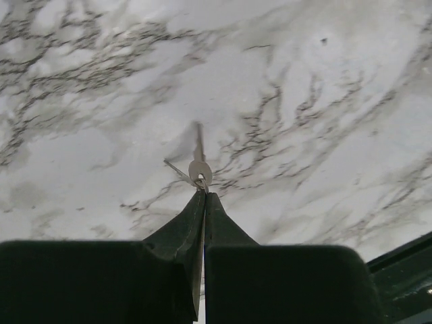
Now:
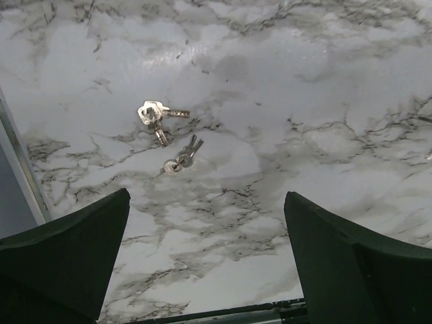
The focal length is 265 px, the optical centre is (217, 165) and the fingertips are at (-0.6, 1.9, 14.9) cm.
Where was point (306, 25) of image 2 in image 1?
[54, 121]
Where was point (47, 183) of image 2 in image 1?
out of view
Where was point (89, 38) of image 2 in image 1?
out of view
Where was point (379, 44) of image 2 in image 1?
[149, 89]
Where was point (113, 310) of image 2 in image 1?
out of view
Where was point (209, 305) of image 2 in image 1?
out of view
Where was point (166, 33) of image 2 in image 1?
out of view
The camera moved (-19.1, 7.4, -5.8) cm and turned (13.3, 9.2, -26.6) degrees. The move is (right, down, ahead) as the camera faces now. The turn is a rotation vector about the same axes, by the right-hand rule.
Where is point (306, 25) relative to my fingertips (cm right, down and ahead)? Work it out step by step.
Same point in image 1: (54, 121)
Lens distortion: small
With the camera's turn undone = (54, 121) rotated by (-13.3, -9.2, 26.6) degrees = (26, 97)
Disparity in x = 26 - 306 = -280 px
Pixels from centre = 26 - 217 = -191 px
Depth = (focal length * move right - pixels from centre * move ahead) / disparity = (265 * (-19.1) - (-191) * (-5.8)) / (-280) = (-5061.5 - 1107.8) / (-280) = -6169.3 / (-280) = 22.0 cm
Right of the camera ≈ 7.5 cm
Down from the camera ≈ -11.8 cm
Offset = (right, down, depth) - fingertips = (7.5, -11.8, 22.0) - (-0.6, 1.9, 14.9) = (8.1, -13.7, 7.1) cm
Would the fingertips close on that exact spot? no
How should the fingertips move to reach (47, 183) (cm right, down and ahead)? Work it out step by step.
Same point in image 1: out of view, so can't triangulate
Depth by eye ≈ 25.7 cm
Right of the camera ≈ -16.7 cm
Down from the camera ≈ 1.8 cm
Offset = (right, down, depth) - fingertips = (-16.7, 1.8, 25.7) - (-0.6, 1.9, 14.9) = (-16.1, -0.1, 10.8) cm
Would the fingertips close on that exact spot? no
